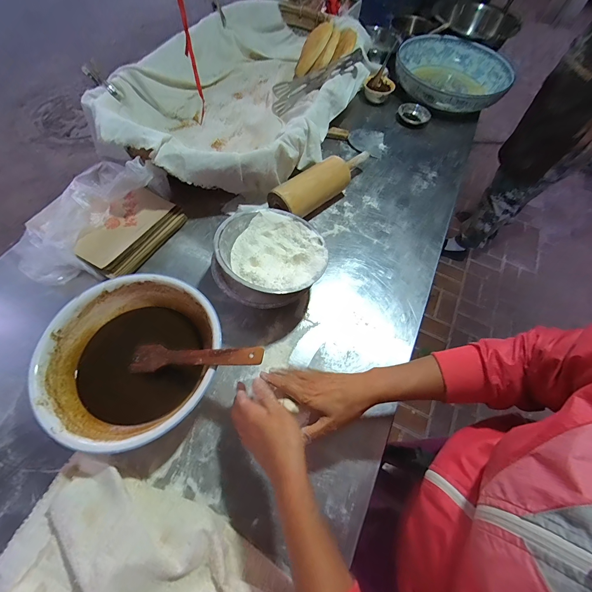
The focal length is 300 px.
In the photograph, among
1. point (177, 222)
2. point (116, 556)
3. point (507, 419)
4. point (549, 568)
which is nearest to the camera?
point (549, 568)

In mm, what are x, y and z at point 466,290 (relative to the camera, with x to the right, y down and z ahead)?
(933, -30, 1626)

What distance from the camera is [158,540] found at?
1.173 feet

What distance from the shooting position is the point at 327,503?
43.0cm

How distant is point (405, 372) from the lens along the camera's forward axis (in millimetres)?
408

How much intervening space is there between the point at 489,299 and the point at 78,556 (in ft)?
6.159

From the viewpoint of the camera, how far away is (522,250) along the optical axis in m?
1.779

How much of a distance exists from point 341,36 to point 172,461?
42.02 inches

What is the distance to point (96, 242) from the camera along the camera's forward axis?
0.554m

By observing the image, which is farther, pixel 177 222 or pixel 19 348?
pixel 177 222

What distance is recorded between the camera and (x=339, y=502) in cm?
42.8

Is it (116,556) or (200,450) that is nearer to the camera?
(116,556)

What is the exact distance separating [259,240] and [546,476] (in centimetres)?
47.6

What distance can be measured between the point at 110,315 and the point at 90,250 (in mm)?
144

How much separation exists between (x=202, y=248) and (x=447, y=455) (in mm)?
542

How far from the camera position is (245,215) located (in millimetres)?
547

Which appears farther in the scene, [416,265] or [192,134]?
[192,134]

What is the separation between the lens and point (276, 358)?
0.519 metres

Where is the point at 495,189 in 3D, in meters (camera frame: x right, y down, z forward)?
(0.897, -0.477, 1.337)

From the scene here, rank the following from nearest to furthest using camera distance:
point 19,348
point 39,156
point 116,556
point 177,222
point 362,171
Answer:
point 116,556
point 19,348
point 177,222
point 362,171
point 39,156

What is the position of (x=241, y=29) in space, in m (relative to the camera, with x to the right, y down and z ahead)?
(-0.162, -0.798, 0.892)

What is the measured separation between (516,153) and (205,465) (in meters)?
1.661

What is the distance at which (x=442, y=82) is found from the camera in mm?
982
